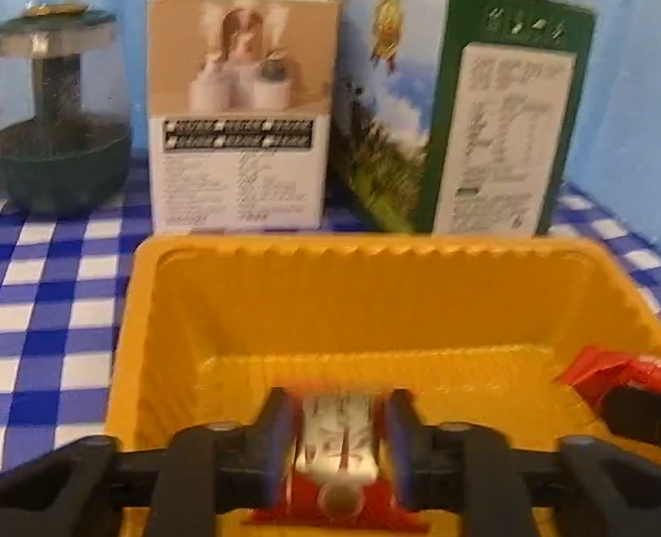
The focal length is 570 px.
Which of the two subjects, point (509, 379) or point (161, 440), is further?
point (509, 379)

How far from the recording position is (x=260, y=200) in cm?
43.8

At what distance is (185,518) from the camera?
71 millimetres

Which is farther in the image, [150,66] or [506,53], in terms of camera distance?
[150,66]

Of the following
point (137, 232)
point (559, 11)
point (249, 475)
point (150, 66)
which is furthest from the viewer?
point (137, 232)

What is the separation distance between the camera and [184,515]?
0.071 metres

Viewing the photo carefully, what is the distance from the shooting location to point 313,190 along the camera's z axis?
44.3 centimetres

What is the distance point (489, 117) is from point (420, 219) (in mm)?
84

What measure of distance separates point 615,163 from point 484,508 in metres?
0.812

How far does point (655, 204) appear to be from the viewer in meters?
0.786

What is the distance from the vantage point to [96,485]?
7.9 cm

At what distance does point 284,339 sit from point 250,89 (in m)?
0.184

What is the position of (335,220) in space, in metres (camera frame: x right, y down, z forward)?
(0.004, -0.039, 0.468)

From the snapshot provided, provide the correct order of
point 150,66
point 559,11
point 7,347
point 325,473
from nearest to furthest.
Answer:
1. point 325,473
2. point 7,347
3. point 559,11
4. point 150,66

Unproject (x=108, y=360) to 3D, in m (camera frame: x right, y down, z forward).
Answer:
(-0.126, 0.052, 0.306)

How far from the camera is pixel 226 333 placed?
0.307 meters

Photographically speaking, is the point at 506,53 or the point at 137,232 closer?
the point at 506,53

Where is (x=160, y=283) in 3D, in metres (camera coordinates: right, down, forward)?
(-0.083, 0.007, 0.272)

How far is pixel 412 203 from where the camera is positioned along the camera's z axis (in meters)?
0.384

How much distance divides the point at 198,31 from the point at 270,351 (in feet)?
0.717

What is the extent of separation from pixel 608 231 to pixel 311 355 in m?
0.336

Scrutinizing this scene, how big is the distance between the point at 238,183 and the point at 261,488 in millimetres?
353

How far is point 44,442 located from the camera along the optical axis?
0.252m
